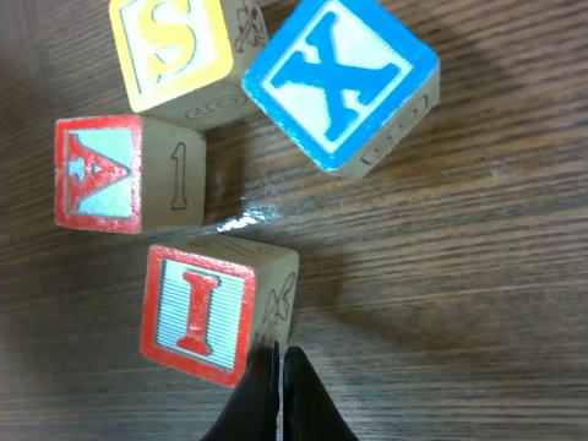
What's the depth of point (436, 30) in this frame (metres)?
0.100
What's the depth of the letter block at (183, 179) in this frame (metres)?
0.112
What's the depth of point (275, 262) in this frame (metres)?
0.099
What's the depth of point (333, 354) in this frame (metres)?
0.113
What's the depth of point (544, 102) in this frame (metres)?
0.093
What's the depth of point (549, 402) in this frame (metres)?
0.096
